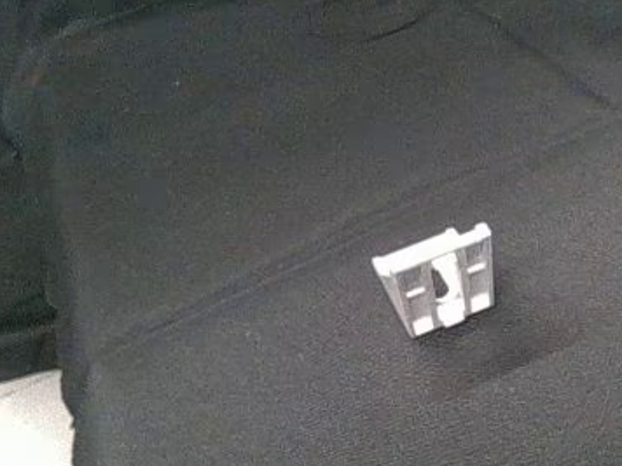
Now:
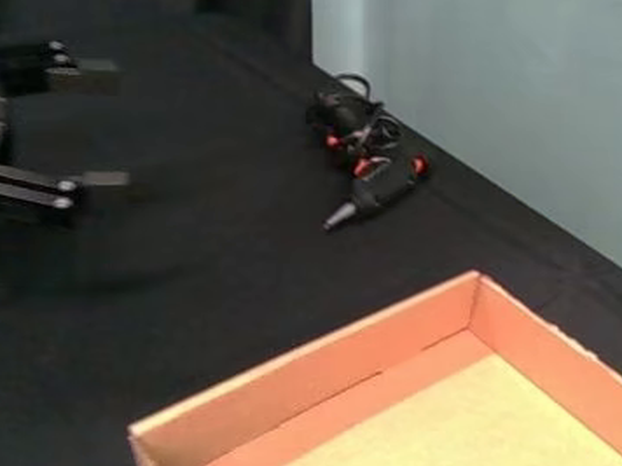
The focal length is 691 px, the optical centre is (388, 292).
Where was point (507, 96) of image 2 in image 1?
out of view
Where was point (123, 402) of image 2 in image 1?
[588, 36]
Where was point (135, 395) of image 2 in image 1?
[597, 33]
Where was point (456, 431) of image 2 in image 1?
out of view
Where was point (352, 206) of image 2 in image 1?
out of view
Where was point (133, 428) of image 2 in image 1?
out of view
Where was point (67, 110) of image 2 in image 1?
out of view
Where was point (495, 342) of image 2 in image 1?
out of view
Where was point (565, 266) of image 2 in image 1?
out of view
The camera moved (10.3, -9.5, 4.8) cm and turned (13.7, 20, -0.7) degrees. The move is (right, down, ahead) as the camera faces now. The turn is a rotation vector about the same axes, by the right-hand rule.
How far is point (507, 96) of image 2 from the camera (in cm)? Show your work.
Match in image 1: out of view, so can't triangulate
Estimated depth ≈ 88.4 cm
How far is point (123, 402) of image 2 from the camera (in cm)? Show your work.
Match in image 1: (588, 36)
Lens distortion: small
Corrected for the turn = (588, 36) rotated by (-13.7, -20, 0.7) degrees = (338, 220)
Parallax in x = 338 − 123 = 215 px
Pixels from centre = 338 − 388 = -50 px
Depth = (focal length × move right − pixels from centre × move ahead) ÷ parallax = (691 × 10.3 − (-50) × 4.8) ÷ 215 = (7117.3 − (-240)) ÷ 215 = 7357.3 ÷ 215 = 34.2 cm
